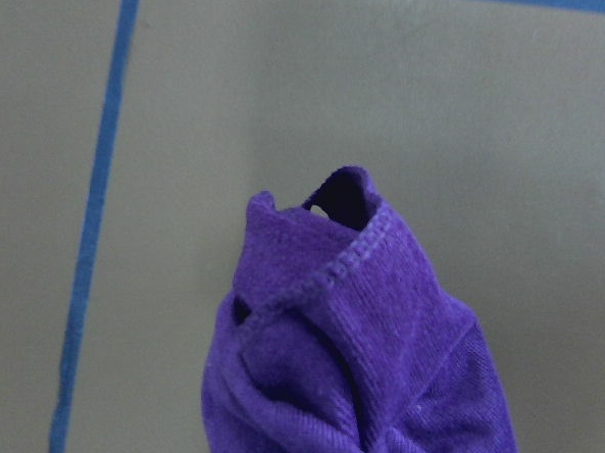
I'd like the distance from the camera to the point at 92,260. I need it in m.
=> The depth is 0.252 m.
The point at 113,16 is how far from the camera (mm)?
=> Looks like 252 mm.
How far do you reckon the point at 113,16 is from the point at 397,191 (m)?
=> approx 0.177 m
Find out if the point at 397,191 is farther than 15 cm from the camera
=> yep
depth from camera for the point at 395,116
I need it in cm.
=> Estimated at 23.8 cm.
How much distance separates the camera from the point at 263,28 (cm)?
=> It's roughly 24.4 cm from the lens.
